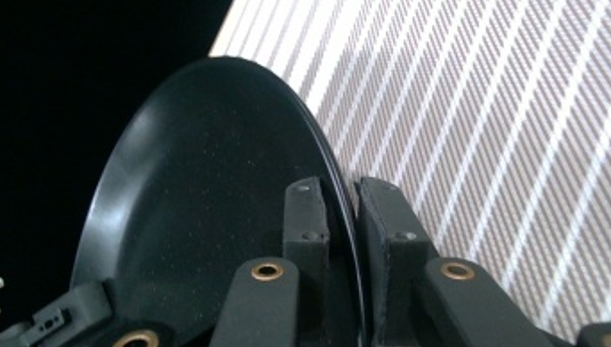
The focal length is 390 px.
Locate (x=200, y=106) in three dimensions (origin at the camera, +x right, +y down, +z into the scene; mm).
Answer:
(-53, -34, 201)

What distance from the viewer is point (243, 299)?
6.0 cm

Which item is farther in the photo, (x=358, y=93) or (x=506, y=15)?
(x=358, y=93)

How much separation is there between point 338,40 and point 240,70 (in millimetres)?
64

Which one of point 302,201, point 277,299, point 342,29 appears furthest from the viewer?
point 342,29

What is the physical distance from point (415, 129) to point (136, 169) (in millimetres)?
163

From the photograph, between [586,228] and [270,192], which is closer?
[586,228]

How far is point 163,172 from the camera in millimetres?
215

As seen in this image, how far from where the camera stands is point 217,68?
0.189 m

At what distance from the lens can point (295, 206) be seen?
0.282 feet

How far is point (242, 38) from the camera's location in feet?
0.967

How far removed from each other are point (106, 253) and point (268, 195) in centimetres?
13.4

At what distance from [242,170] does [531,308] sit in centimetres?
11.8

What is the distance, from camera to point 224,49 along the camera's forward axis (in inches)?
12.25

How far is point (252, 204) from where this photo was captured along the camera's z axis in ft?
0.529

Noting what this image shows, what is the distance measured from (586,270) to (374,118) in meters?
0.099

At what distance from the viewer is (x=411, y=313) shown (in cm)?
7.3

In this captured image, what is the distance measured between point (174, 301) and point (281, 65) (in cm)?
14.9

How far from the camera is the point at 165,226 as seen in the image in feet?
0.673

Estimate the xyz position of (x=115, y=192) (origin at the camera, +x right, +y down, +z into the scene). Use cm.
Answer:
(-11.6, 1.1, 23.6)

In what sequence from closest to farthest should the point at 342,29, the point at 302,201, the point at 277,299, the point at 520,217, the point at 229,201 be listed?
the point at 277,299, the point at 302,201, the point at 520,217, the point at 229,201, the point at 342,29

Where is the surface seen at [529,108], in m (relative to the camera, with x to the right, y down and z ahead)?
(0.075, -0.022, 0.129)

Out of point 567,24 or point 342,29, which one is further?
point 342,29
